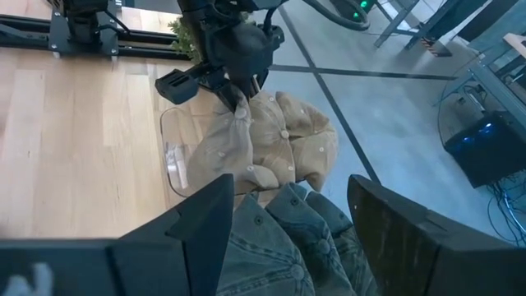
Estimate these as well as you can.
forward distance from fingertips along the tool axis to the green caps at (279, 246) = 15.0 cm
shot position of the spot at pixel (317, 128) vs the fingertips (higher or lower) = higher
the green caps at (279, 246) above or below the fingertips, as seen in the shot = below
